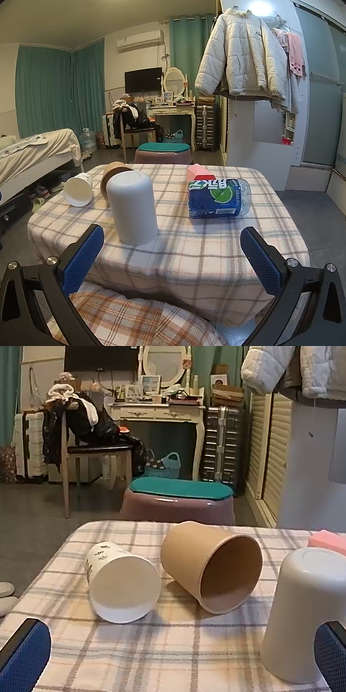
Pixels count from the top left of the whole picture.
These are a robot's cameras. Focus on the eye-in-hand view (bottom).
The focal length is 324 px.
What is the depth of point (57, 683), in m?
0.228
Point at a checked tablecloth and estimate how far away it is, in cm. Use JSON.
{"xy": [183, 676], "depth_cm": 25.0}
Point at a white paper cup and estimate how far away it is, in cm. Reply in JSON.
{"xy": [123, 589], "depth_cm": 30.5}
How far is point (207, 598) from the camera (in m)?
0.355
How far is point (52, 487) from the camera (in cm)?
258.8
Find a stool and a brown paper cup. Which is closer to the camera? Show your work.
Stool: at (178, 500), depth ≈ 88.1 cm
Brown paper cup: at (215, 573), depth ≈ 38.6 cm
Depths: 38.6 < 88.1
Closer: brown paper cup
